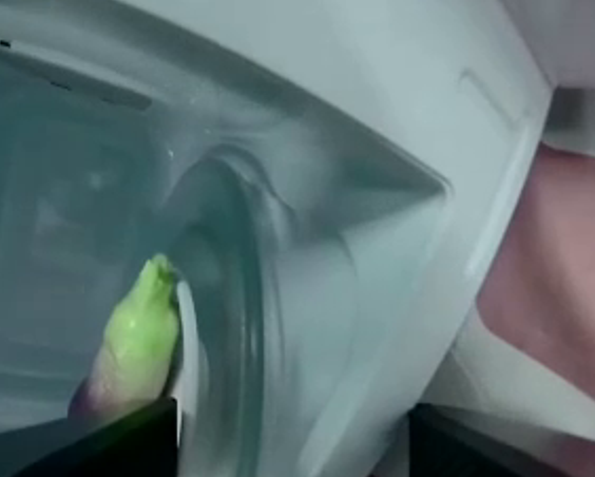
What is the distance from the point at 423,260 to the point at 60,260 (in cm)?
30.3

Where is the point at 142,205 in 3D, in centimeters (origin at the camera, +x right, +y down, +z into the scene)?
(-13.9, -3.0, 26.8)

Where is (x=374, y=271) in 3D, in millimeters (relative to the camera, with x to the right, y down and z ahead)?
(18, 7, 72)

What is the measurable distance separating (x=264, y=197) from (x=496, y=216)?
8.0cm

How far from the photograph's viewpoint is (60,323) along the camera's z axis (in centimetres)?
26.1

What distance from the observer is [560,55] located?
0.058m

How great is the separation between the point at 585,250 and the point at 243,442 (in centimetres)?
11.4

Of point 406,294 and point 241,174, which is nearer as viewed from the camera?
point 406,294

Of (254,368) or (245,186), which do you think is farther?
(245,186)

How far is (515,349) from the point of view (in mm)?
80

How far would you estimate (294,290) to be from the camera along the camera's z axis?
0.310 ft

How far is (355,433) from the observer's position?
2.81 inches

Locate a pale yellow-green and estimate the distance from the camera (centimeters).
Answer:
(136, 334), 10.2 centimeters

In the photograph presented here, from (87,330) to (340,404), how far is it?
0.307 metres

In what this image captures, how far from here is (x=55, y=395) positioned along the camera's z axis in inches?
9.85

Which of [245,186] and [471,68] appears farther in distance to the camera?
[245,186]

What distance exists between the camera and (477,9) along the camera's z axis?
0.047m

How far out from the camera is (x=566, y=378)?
0.065 meters
